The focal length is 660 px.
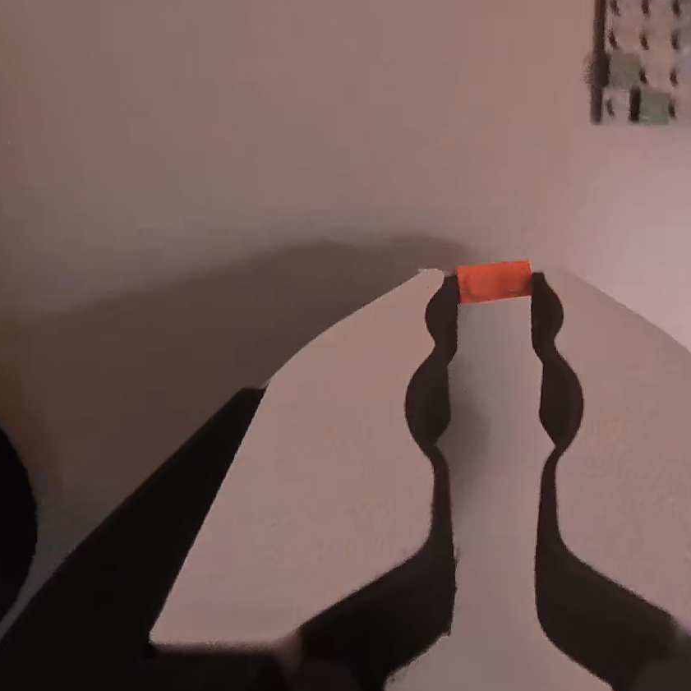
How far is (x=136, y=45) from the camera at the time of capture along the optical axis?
156 mm

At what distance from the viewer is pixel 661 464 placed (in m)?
0.076

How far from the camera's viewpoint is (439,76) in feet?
0.503

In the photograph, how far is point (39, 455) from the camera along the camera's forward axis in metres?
0.176

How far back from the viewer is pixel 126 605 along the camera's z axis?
0.074m

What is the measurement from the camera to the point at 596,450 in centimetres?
8.0

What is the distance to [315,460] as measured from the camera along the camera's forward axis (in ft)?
0.284

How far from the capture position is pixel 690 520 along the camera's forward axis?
0.225ft
